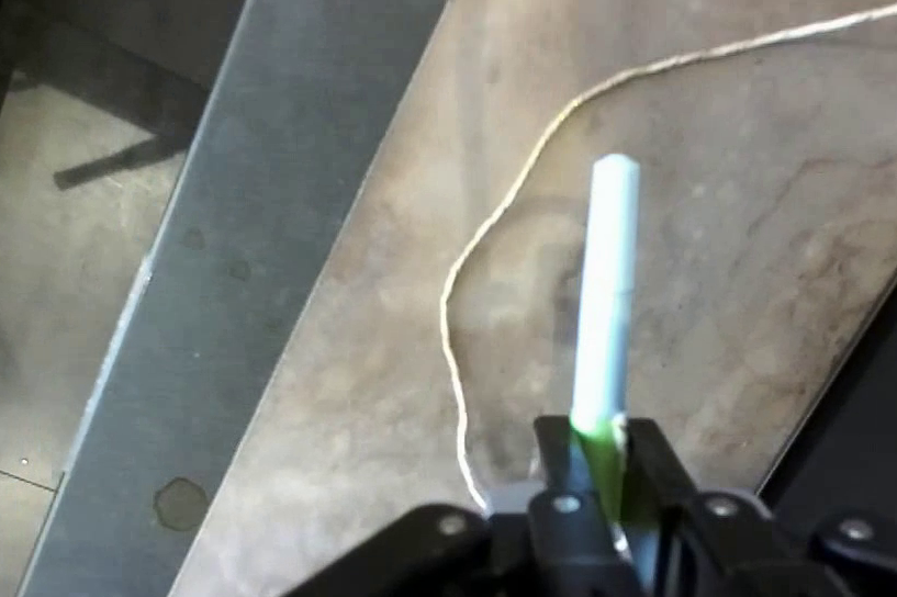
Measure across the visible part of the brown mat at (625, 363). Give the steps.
True span ~ 16.3 cm
Opposite edges: (359, 190), (774, 461)
Span in the image = sqrt((774 - 359)**2 + (461 - 190)**2) = 496 px
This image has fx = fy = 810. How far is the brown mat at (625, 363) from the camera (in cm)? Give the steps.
Distance = focal length * true span / span in the image = 810 * 16.3 / 496 = 26.6 cm
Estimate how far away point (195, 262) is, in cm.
23.7
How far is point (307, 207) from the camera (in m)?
0.235
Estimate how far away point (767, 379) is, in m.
0.264
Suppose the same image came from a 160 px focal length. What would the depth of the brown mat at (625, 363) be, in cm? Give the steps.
Distance = focal length * true span / span in the image = 160 * 16.3 / 496 = 5.3 cm
